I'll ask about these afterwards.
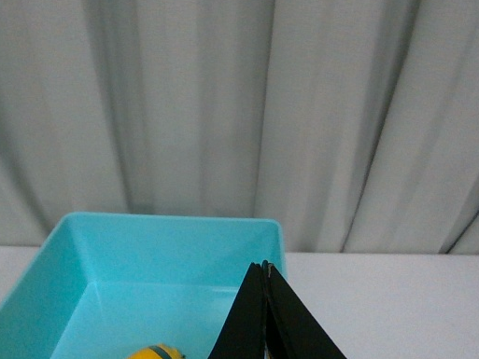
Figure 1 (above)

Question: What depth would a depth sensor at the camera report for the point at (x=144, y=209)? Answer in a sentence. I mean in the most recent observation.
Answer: In camera coordinates, the point at (x=144, y=209) has a depth of 18.4 in.

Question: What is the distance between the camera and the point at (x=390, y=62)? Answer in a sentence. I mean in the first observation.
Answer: The range from the camera to the point at (x=390, y=62) is 15.3 in.

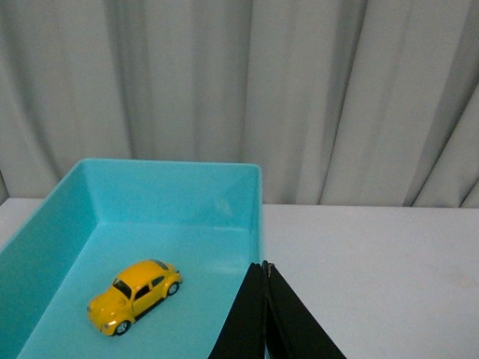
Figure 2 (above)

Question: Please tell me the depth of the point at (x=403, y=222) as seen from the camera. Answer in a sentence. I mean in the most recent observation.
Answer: The point at (x=403, y=222) has a depth from the camera of 22.2 in.

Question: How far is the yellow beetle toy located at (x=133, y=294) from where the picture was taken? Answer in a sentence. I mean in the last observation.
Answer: Along the camera's viewing axis, the yellow beetle toy located at (x=133, y=294) is 14.4 in out.

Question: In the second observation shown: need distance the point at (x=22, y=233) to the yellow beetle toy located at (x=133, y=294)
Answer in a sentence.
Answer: Going straight from the point at (x=22, y=233) to the yellow beetle toy located at (x=133, y=294) covers 4.8 in.

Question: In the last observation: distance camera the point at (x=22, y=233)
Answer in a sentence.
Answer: The point at (x=22, y=233) appears at a camera distance of 13.6 in.

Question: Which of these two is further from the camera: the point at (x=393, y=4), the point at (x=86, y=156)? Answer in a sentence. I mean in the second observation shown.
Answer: Depth comparison of the point at (x=393, y=4) and the point at (x=86, y=156): the farther is the point at (x=86, y=156).

